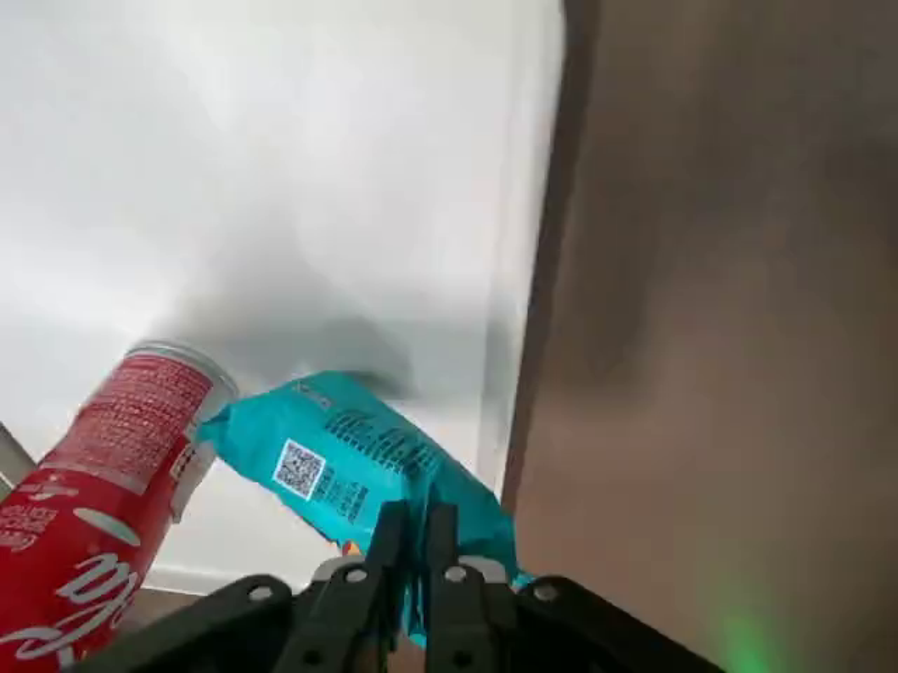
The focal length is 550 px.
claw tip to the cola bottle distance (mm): 111
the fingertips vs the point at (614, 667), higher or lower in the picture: higher
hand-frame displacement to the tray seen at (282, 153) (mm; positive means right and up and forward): -43, 109, 22
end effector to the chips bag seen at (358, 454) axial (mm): 6
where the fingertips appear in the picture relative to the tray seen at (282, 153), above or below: below
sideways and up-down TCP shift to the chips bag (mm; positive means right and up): -19, 20
